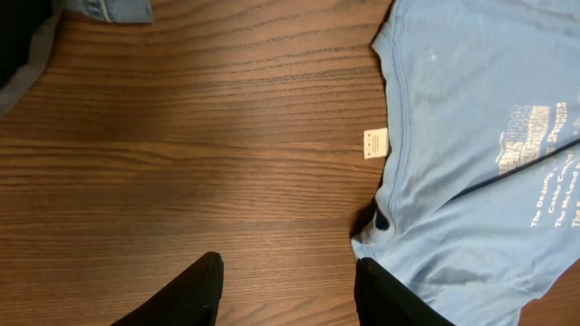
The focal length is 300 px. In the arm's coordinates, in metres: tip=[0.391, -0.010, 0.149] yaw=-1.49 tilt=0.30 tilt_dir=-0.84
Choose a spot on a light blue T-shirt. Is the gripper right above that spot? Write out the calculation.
Light blue T-shirt: pixel (478, 243)
Spot straight below the gripper: (244, 153)
Offset right in the image ≈ 0.264 m
Offset up in the image ≈ -0.119 m
Image right, in the arm's axes = (cos(yaw), sin(yaw)) = (cos(-1.49), sin(-1.49)) = (0.081, -0.997)
Image up, in the arm's axes = (-sin(yaw), cos(yaw)) = (0.997, 0.081)
Move = offset right · image right + offset up · image up = 0.264 · (0.081, -0.997) + (-0.119) · (0.997, 0.081) = (-0.097, -0.273) m
Goal = tip + move = (0.391, -0.010) + (-0.097, -0.273) = (0.294, -0.283) m
Distance to move = √((-0.097)² + (-0.273)²) = 0.290 m
Lined up (within 0.02 m)? 0.290 ≥ 0.02, so no
